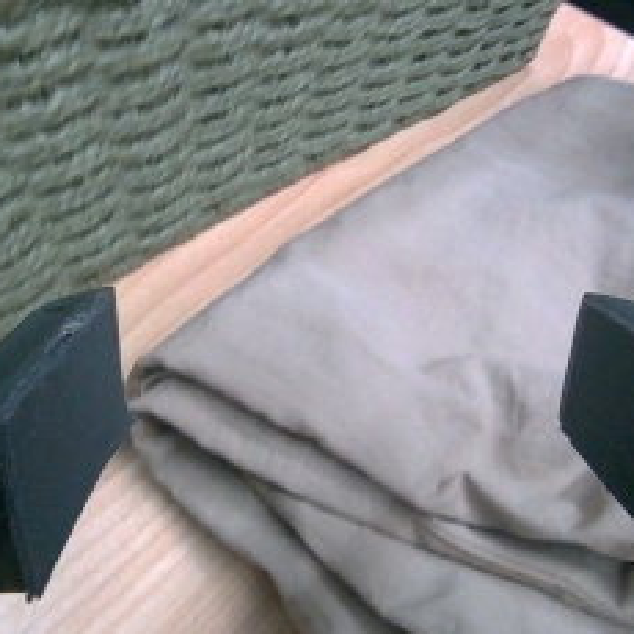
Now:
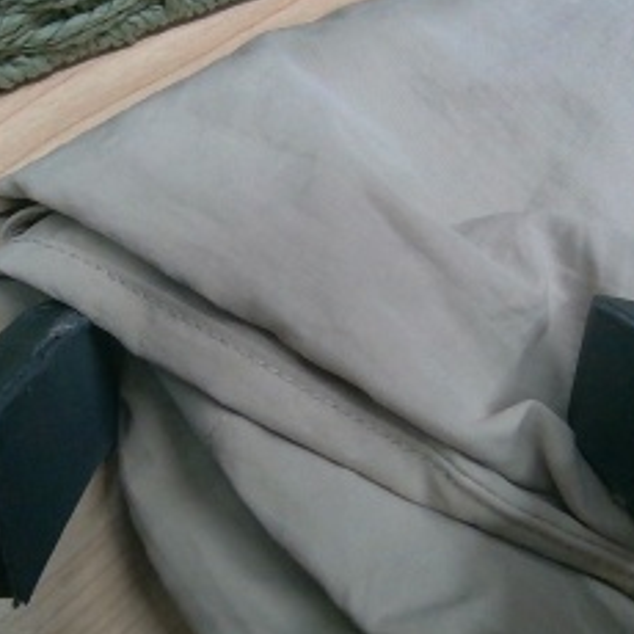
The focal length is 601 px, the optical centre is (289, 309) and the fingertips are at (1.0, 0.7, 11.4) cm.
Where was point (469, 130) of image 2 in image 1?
[427, 298]
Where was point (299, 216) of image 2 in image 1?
[324, 372]
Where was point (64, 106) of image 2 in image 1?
[156, 285]
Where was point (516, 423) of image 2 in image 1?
[461, 487]
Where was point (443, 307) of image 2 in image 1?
[415, 418]
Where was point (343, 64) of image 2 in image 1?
[342, 262]
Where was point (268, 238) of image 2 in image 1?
[308, 386]
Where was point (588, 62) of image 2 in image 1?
[499, 247]
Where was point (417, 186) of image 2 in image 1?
[395, 341]
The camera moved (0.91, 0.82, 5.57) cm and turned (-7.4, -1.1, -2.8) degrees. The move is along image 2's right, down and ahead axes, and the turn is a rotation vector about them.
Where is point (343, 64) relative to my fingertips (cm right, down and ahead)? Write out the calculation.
Match in image 1: (342, 262)
Lens distortion: small
With the camera's turn undone = (342, 262) rotated by (7.4, 1.1, 2.8) degrees = (359, 186)
Shift in y = 186 − 64 = 122 px
Pixels from centre = 186 − 309 = -123 px
Depth = (focal length × move down − pixels from centre × move ahead) ÷ shift = (601 × 0.82 − (-123) × 5.57) ÷ 122 = (492.82 − (-685.11)) ÷ 122 = 1177.93 ÷ 122 = 9.7 cm
Right of the camera = (x − centre x) × depth ÷ focal length = (343 − 289) × 9.7 ÷ 601 = 0.9 cm
Down from the camera = (y − centre y) × depth ÷ focal length = (64 − 309) × 9.7 ÷ 601 = -4.0 cm
From the fingertips = (right, down, depth) − fingertips = (0.9, -4.0, 9.7) − (1.0, 0.7, 11.4) = (-0.1, -4.7, -1.7) cm
Between the fingers? no
